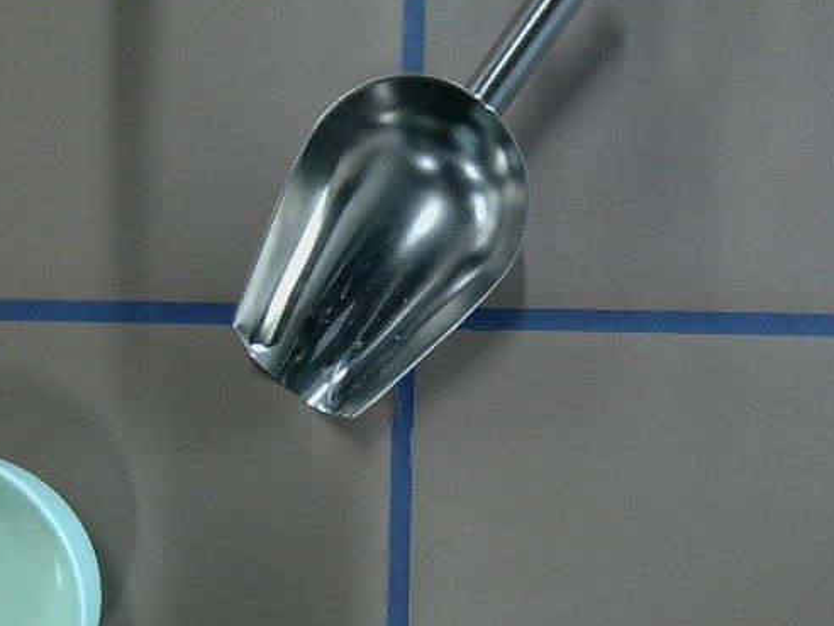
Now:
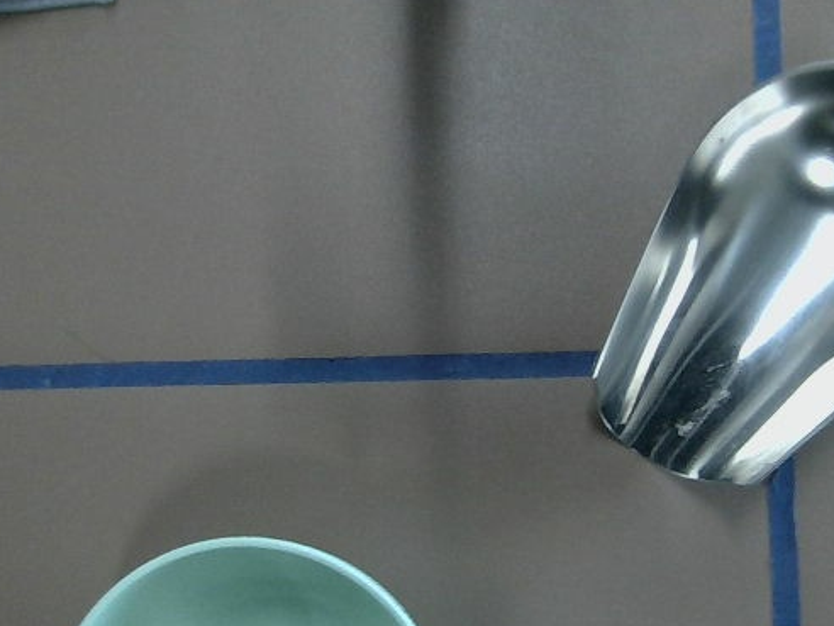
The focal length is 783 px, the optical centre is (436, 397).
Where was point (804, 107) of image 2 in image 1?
[399, 104]
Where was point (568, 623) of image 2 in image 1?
[227, 527]
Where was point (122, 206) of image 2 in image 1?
out of view
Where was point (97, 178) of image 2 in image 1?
out of view
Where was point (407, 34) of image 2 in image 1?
[115, 22]
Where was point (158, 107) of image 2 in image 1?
out of view
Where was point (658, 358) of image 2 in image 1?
[295, 308]
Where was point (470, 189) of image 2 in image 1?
[162, 158]
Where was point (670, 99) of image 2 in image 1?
[331, 90]
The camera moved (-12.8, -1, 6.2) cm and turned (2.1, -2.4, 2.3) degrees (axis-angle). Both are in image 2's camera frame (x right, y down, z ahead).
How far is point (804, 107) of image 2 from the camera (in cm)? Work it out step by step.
Same point in image 1: (399, 104)
Lens distortion: small
Corrected for the turn = (399, 104) rotated by (-2.1, 2.4, -2.3) degrees = (421, 138)
Disparity in x = 421 - 804 = -383 px
Pixels from centre = 421 - 436 = -15 px
Depth = (focal length * move right - pixels from centre * move ahead) / disparity = (783 * (-12.8) - (-15) * 6.2) / (-383) = (-10022.4 - (-93)) / (-383) = -9929.4 / (-383) = 25.9 cm
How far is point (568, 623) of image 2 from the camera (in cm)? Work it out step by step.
Same point in image 1: (227, 527)
Lens distortion: small
Corrected for the turn = (227, 527) rotated by (-2.1, 2.4, -2.3) degrees = (266, 563)
Disparity in x = 266 - 568 = -302 px
Pixels from centre = 266 - 436 = -170 px
Depth = (focal length * move right - pixels from centre * move ahead) / disparity = (783 * (-12.8) - (-170) * 6.2) / (-302) = (-10022.4 - (-1054)) / (-302) = -8968.4 / (-302) = 29.7 cm
